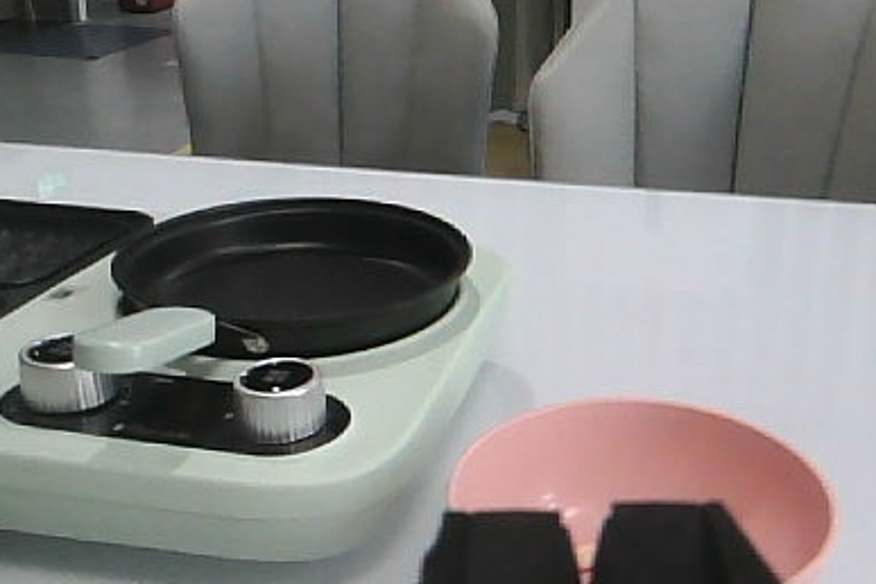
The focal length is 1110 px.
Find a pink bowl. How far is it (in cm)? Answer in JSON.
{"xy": [582, 458], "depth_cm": 42.9}
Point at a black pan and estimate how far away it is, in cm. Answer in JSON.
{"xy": [311, 277], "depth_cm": 56.0}
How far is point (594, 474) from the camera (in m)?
0.430
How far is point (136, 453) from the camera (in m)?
0.393
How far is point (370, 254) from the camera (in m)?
0.589
